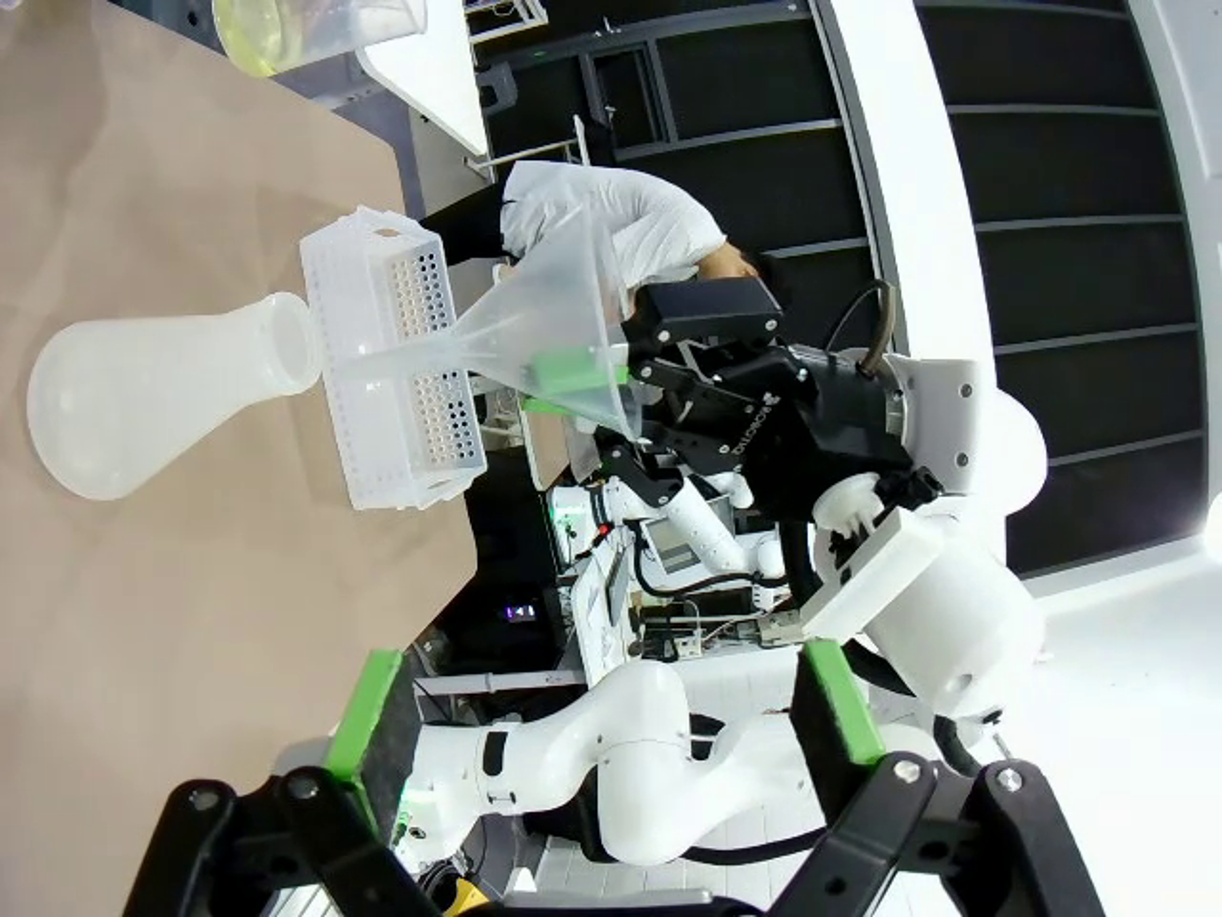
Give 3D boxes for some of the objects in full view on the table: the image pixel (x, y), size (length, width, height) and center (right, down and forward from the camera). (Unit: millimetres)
- white plastic flask: [111, 404], [97, 58, 165], [-229, -37, 294] mm

